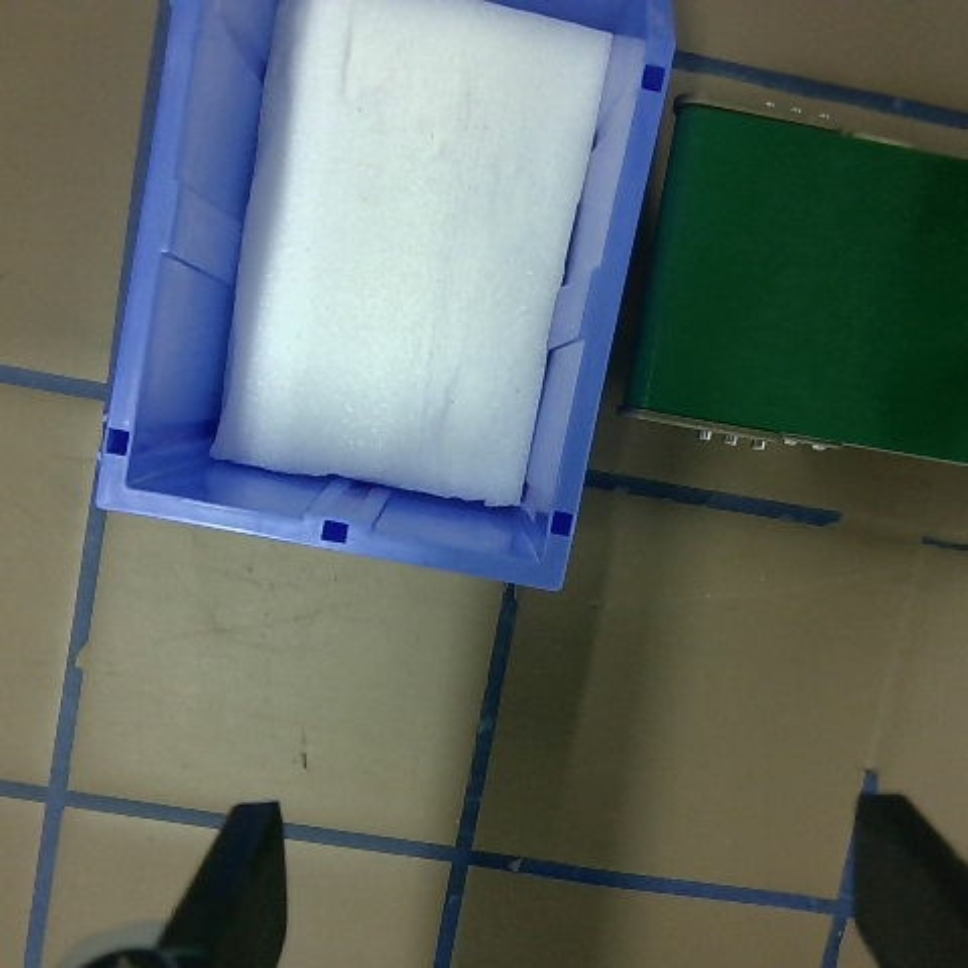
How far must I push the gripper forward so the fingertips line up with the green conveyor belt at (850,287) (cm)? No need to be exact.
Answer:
32cm.
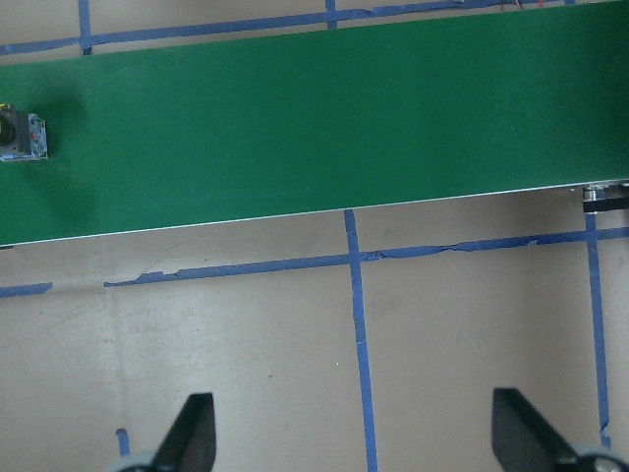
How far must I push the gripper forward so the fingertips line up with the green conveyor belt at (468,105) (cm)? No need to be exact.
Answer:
24cm.
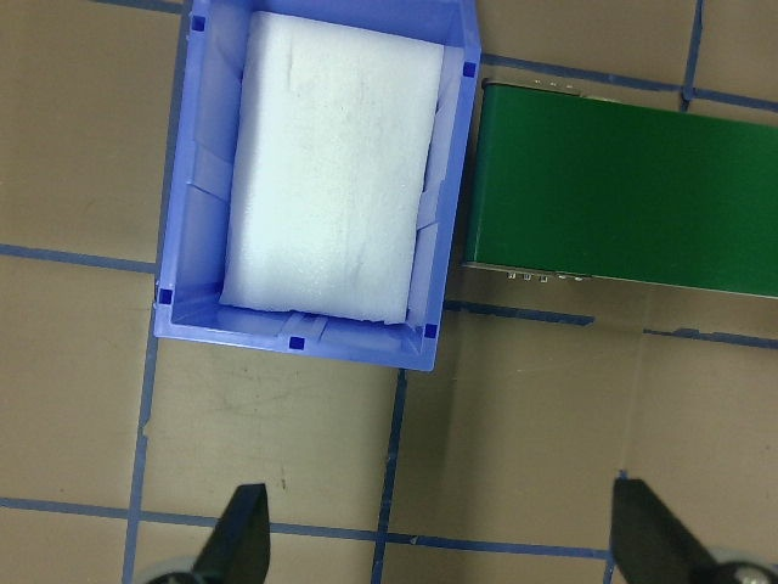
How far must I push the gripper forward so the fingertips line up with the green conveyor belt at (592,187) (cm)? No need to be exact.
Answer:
34cm.
